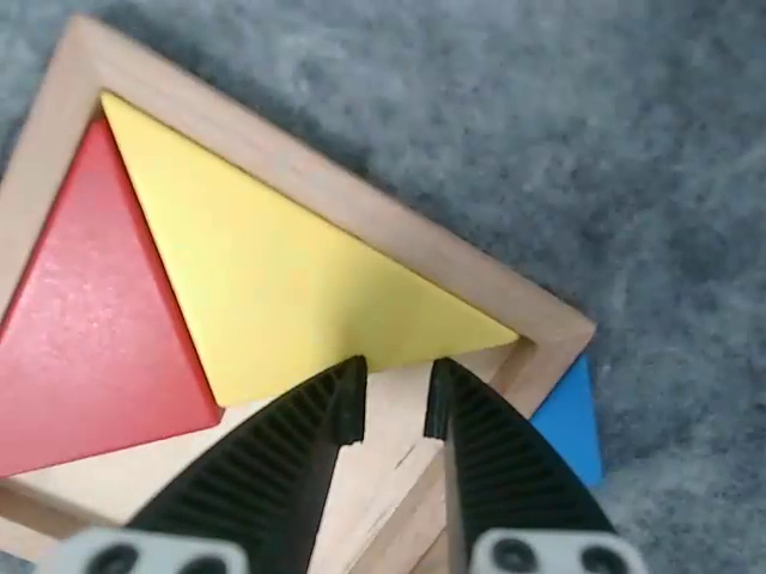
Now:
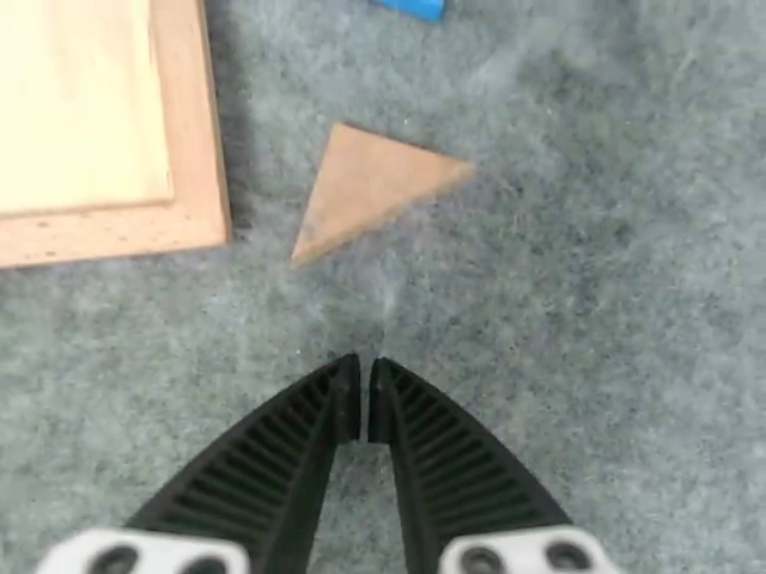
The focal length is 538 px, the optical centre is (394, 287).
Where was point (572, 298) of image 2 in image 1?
out of view
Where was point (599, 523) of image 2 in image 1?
out of view
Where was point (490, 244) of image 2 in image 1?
out of view
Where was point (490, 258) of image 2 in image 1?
out of view
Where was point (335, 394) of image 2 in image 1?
on the gripper
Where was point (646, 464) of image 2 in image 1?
out of view
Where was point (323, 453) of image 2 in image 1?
on the gripper
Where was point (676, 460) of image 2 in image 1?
out of view
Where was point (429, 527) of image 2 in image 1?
on the gripper
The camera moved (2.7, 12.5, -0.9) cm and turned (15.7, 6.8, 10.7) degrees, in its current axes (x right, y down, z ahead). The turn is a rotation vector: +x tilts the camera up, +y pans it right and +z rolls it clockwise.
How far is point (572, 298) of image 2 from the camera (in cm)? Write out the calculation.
In image 1: out of view, so can't triangulate
Depth ≈ 14.0 cm
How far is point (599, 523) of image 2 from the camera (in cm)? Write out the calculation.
In image 1: out of view, so can't triangulate
Depth ≈ 14.4 cm
